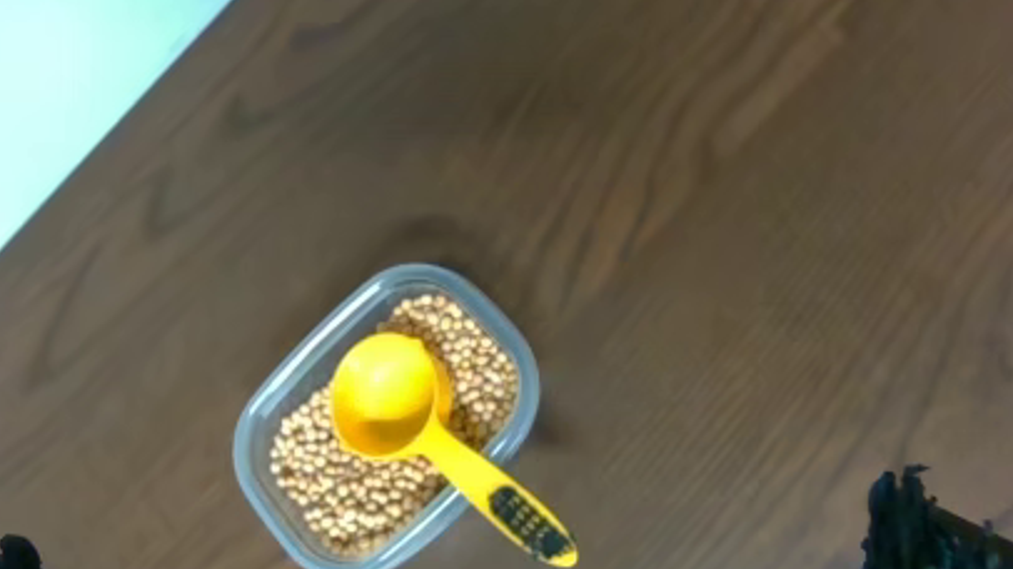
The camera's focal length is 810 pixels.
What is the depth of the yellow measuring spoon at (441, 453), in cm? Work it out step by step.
True size: about 15.3 cm
Edge pixels: (346, 358), (554, 566)
Apparent size = sqrt((554 - 346)^2 + (566 - 358)^2) = 294 px
Distance = focal length * true size / apparent size = 810 * 15.3 / 294 = 42.2 cm
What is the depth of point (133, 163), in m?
0.59
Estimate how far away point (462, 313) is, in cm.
43.2
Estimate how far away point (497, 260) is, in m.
0.49
